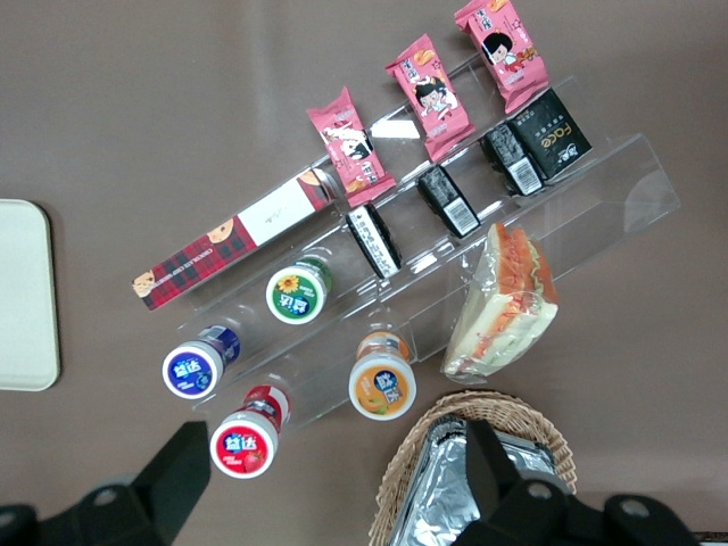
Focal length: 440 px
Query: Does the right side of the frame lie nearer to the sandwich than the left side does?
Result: Yes.
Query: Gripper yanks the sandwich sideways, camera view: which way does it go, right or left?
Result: Left.
